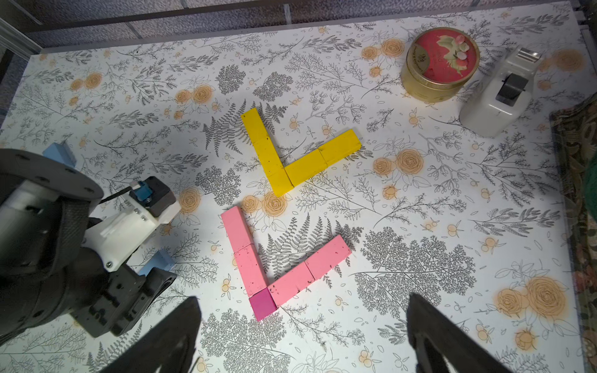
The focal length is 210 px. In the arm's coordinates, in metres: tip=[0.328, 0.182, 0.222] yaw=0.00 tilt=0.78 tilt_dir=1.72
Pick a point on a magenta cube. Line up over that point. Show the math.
Magenta cube: pixel (262, 301)
Spot straight below the gripper: (323, 275)
Error right in the image ~ -0.083 m
Error up in the image ~ -0.032 m
Image right, in the arm's axes = (cos(yaw), sin(yaw)) = (cos(0.00), sin(0.00)) = (1.000, 0.000)
Image up, in the arm's axes = (-sin(yaw), cos(yaw)) = (0.000, 1.000)
Move = error right * image right + error up * image up = -0.083 * (1.000, 0.000) + (-0.032) * (0.000, 1.000) = (-0.083, -0.032) m
New position = tip + move = (0.328, 0.182) + (-0.083, -0.032) = (0.245, 0.150) m
Distance to move = sqrt((-0.083)**2 + (-0.032)**2) = 0.089 m
Lined up before the move (within 0.02 m)? 0.089 >= 0.02, so no
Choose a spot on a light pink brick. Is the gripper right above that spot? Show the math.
Light pink brick: pixel (233, 218)
Spot straight below the gripper: (323, 275)
Error right in the image ~ -0.135 m
Error up in the image ~ 0.074 m
Image right, in the arm's axes = (cos(yaw), sin(yaw)) = (cos(0.00), sin(0.00)) = (1.000, 0.000)
Image up, in the arm's axes = (-sin(yaw), cos(yaw)) = (0.000, 1.000)
Move = error right * image right + error up * image up = -0.135 * (1.000, 0.000) + 0.074 * (0.000, 1.000) = (-0.135, 0.074) m
New position = tip + move = (0.328, 0.182) + (-0.135, 0.074) = (0.193, 0.256) m
Distance to move = sqrt((-0.135)**2 + 0.074**2) = 0.154 m
Lined up (within 0.02 m)? 0.154 >= 0.02, so no
